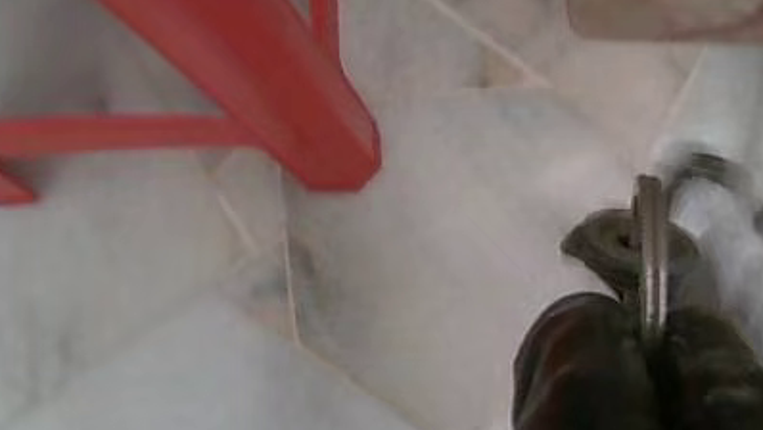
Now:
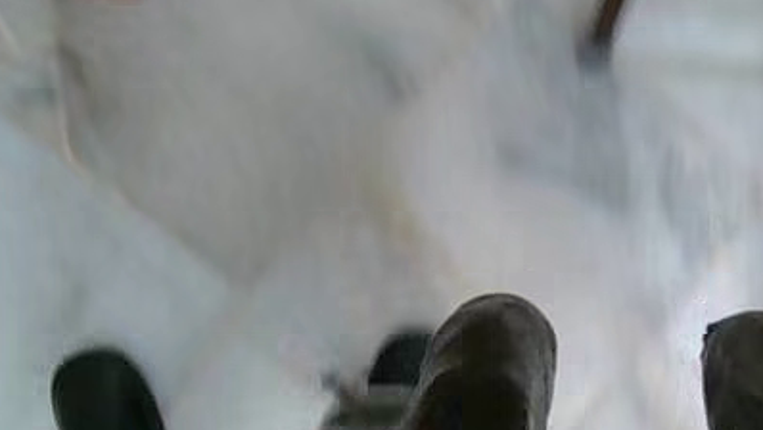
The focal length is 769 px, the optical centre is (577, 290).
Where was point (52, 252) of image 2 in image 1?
out of view
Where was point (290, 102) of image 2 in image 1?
[497, 281]
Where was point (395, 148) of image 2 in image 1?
hidden
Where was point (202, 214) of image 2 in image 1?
[417, 389]
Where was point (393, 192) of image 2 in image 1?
hidden
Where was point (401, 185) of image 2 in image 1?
hidden
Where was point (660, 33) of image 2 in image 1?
out of view
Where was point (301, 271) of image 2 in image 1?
out of view
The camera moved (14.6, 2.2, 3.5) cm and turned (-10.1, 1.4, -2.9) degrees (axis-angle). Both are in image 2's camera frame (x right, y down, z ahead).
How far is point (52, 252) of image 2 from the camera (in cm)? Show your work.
In image 1: out of view, so can't triangulate
Estimated depth ≈ 60.1 cm
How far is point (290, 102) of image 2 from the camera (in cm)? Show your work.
In image 1: (497, 281)
Lens distortion: small
Without the rotation = (497, 281) rotated by (10.1, -1.4, 2.9) degrees = (480, 139)
Disparity in x = 480 − 290 = 190 px
Pixels from centre = 480 − 577 = -97 px
Depth = (focal length × move right − pixels from centre × move ahead) / disparity = (769 × 14.6 − (-97) × 3.5) / 190 = (11227.4 − (-339.5)) / 190 = 11566.9 / 190 = 60.9 cm
